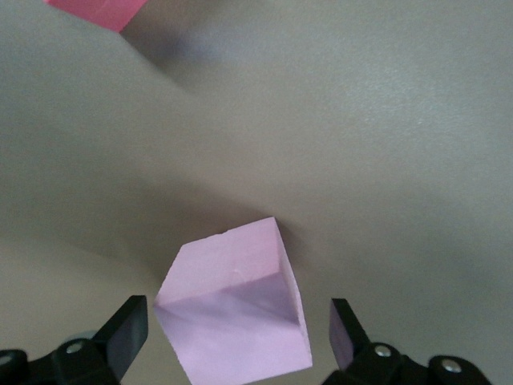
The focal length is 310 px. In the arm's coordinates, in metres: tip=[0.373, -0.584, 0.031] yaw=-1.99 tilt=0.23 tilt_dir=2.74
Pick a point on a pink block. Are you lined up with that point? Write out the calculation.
Pink block: at (228, 309)
Spot straight below the gripper: (239, 313)
Gap right in the image ≈ -0.002 m
Gap up in the image ≈ 0.024 m
Image right, in the arm's axes = (cos(yaw), sin(yaw)) = (cos(-1.99), sin(-1.99)) = (-0.407, -0.913)
Image up, in the arm's axes = (-sin(yaw), cos(yaw)) = (0.913, -0.407)
Move = gap right × image right + gap up × image up = -0.002 × (-0.407, -0.913) + 0.024 × (0.913, -0.407) = (0.023, -0.008) m
Target = tip + move = (0.373, -0.584) + (0.023, -0.008) = (0.396, -0.592) m
Distance to move = √(0.023² + (-0.008)²) = 0.024 m
Lined up (within 0.02 m)? 0.024 ≥ 0.02, so no
